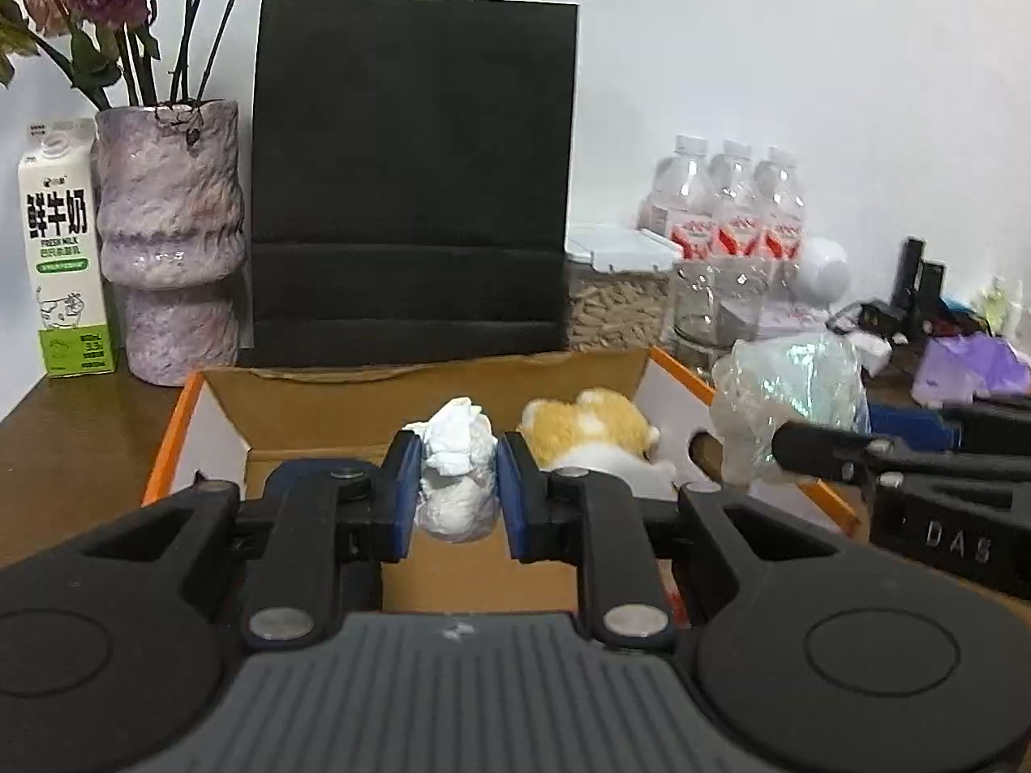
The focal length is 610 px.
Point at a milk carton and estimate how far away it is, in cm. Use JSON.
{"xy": [65, 258], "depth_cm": 46.0}
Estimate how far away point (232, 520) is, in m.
0.090
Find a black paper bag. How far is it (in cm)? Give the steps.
Location: (414, 177)
Edges: (251, 178), (568, 189)
Apparent size = √((568 - 251)² + (189 - 178)²) = 317 px
Physical size ≈ 25.4 cm
Depth = focal length × physical size / apparent size = 610 × 25.4 / 317 = 48.9 cm
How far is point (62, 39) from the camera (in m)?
0.395
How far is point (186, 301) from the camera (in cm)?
48.0
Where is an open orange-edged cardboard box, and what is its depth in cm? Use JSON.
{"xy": [174, 436], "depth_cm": 29.4}
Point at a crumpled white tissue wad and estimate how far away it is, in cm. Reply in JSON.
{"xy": [458, 469], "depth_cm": 13.3}
